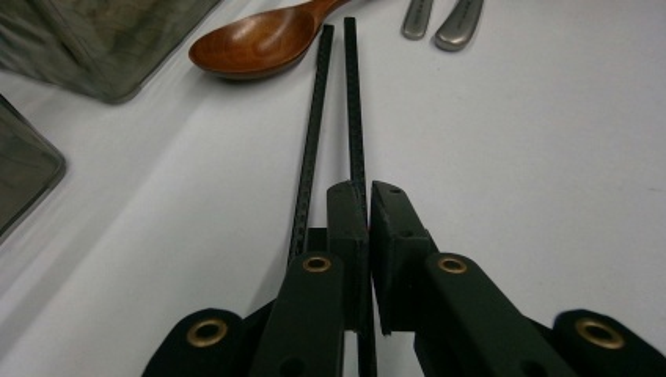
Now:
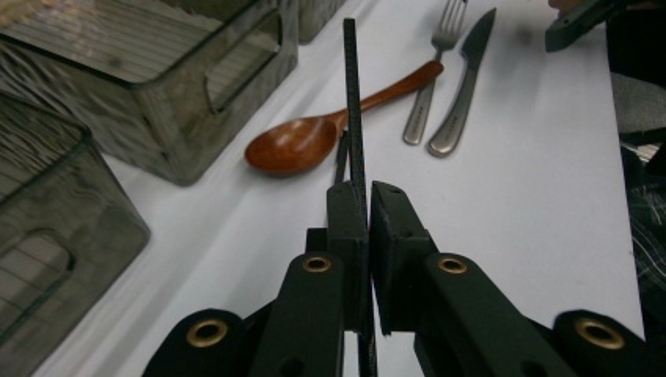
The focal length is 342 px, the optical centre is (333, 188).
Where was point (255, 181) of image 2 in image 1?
[210, 90]
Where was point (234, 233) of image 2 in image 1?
[182, 156]
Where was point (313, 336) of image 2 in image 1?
on the gripper
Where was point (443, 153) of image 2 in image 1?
[456, 44]
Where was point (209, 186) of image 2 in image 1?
[149, 101]
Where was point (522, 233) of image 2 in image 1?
[567, 134]
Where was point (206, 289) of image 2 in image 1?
[143, 229]
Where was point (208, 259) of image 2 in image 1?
[146, 191]
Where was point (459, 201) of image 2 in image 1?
[481, 101]
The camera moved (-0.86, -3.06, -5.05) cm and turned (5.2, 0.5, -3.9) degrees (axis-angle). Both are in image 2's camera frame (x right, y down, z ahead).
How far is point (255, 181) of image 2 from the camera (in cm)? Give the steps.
Same point in image 1: (210, 90)
Lens distortion: small
Without the rotation = (210, 90) rotated by (-5.2, -0.5, 3.9) degrees = (215, 115)
Disparity in y = 115 - 181 = -66 px
Pixels from centre = 115 - 188 = -73 px
Depth = (focal length · move down - pixels from centre · move ahead) / disparity = (342 · (-3.06) - (-73) · (-5.05)) / (-66) = (-1046.52 - 368.65) / (-66) = -1415.17 / (-66) = 21.4 cm
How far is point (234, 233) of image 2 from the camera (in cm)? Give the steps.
Same point in image 1: (182, 156)
Lens distortion: small
Without the rotation = (182, 156) rotated by (-5.2, -0.5, 3.9) degrees = (181, 177)
Disparity in y = 177 - 233 = -56 px
Pixels from centre = 177 - 188 = -11 px
Depth = (focal length · move down - pixels from centre · move ahead) / disparity = (342 · (-3.06) - (-11) · (-5.05)) / (-56) = (-1046.52 - 55.55) / (-56) = -1102.07 / (-56) = 19.7 cm
